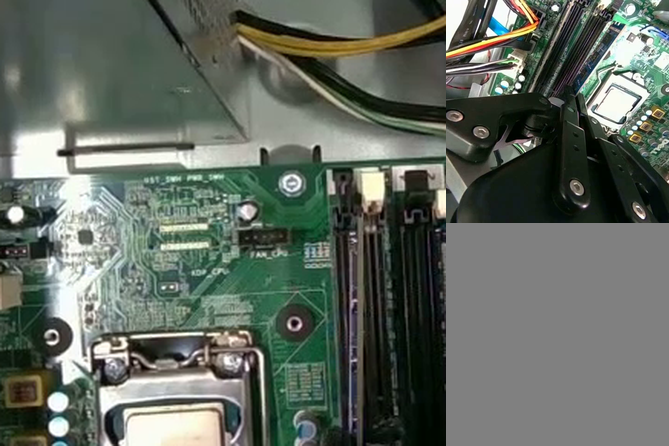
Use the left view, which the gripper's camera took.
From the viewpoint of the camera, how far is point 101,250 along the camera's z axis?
198mm

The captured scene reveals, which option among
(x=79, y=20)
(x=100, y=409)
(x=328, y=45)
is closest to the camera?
(x=79, y=20)

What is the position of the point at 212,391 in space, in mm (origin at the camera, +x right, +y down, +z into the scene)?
(-3, 51, 186)

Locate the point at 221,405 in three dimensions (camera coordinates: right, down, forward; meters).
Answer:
(0.000, 0.055, 0.187)

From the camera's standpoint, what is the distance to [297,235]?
0.189 m

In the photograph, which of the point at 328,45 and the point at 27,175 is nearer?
the point at 328,45

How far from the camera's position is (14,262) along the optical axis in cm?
20.1

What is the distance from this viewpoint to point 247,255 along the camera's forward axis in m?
0.192

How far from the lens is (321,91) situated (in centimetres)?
18.1

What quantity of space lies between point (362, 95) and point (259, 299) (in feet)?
0.230

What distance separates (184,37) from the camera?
0.099 meters

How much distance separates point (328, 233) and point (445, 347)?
49 millimetres

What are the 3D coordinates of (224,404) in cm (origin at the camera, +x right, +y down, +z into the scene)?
(0.1, 5.5, 18.7)

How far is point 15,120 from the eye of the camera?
156 millimetres

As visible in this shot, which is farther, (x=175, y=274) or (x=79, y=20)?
(x=175, y=274)

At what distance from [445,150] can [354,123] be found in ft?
0.101

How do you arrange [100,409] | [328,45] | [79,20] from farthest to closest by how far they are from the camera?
[100,409], [328,45], [79,20]

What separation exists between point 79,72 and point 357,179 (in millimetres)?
97

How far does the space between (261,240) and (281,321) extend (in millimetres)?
27

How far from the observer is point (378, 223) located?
17.8cm

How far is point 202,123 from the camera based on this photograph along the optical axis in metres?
0.165

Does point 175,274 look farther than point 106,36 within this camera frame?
Yes

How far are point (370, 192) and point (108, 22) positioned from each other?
0.104 meters
